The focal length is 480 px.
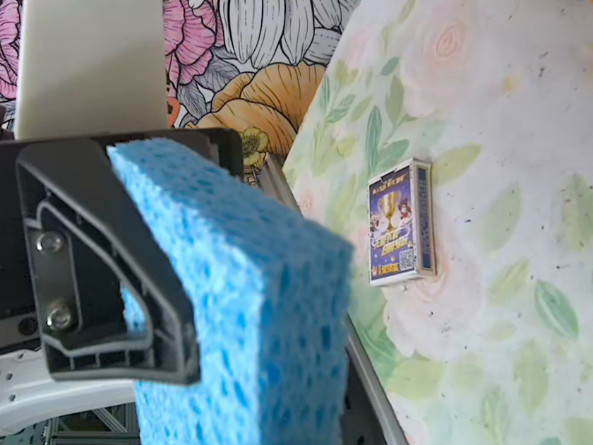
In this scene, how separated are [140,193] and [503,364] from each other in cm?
28.2

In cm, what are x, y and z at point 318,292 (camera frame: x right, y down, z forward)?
(0.3, 0.9, 6.6)

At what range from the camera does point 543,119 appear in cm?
31.5

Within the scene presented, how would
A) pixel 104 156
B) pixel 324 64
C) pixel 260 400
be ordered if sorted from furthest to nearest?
pixel 324 64, pixel 104 156, pixel 260 400

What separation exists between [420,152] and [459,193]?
61mm

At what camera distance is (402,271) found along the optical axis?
0.378 meters

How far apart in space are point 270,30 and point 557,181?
15.83 inches

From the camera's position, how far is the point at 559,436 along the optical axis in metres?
0.274

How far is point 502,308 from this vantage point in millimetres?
318

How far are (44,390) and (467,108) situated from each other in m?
0.402

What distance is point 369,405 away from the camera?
1.328 ft

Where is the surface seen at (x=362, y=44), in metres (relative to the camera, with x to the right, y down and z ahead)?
(0.070, -0.182, 0.516)

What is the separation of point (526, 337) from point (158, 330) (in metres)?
0.274

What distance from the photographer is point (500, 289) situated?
322mm

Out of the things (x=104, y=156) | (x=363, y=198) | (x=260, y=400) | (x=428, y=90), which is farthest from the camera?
(x=363, y=198)

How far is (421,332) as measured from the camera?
1.233 feet

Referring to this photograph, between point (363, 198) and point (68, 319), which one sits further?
point (363, 198)

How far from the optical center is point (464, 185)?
0.362m

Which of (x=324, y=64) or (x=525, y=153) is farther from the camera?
(x=324, y=64)

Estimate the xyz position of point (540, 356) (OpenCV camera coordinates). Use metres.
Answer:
(0.143, 0.074, 0.291)

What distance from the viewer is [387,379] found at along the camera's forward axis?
15.77 inches

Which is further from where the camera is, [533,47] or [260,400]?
[533,47]

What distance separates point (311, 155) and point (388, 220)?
0.200 m
